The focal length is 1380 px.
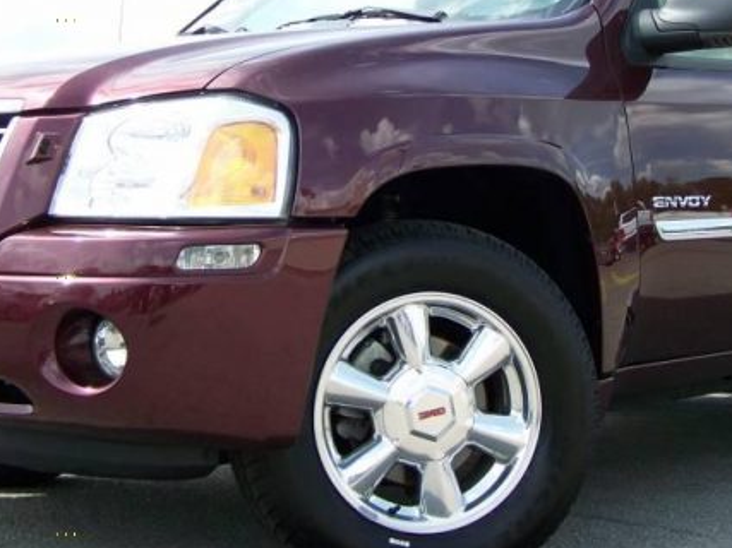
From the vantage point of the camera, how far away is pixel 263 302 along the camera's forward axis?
2733 millimetres

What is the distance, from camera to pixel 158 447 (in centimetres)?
280

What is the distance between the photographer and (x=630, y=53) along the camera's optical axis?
139 inches

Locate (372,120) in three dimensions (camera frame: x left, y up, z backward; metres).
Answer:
(-0.01, 0.33, -2.92)

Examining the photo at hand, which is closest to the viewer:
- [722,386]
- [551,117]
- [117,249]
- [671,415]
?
[117,249]

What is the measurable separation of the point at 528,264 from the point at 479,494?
537 millimetres

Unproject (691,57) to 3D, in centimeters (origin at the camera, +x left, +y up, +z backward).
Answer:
(-90, 60, -375)

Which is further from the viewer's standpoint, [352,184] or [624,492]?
[624,492]

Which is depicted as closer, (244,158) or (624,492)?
(244,158)

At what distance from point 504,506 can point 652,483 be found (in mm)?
1419

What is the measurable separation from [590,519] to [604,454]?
1120 mm

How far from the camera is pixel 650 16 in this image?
3569 millimetres

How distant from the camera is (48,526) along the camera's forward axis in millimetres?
3658

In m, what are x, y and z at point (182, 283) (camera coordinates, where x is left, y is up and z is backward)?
(0.35, -0.02, -2.68)

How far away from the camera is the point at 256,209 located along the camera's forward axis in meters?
2.77

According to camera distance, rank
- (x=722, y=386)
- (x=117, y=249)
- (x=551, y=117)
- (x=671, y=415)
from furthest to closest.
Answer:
(x=671, y=415)
(x=722, y=386)
(x=551, y=117)
(x=117, y=249)

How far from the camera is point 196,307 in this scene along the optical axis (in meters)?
2.69

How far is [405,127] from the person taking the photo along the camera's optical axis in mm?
2971

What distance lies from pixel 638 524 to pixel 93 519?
1.47 meters

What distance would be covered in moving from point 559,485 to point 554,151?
775mm

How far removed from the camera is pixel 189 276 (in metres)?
2.69

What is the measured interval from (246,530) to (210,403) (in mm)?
991

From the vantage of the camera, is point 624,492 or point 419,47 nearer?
point 419,47
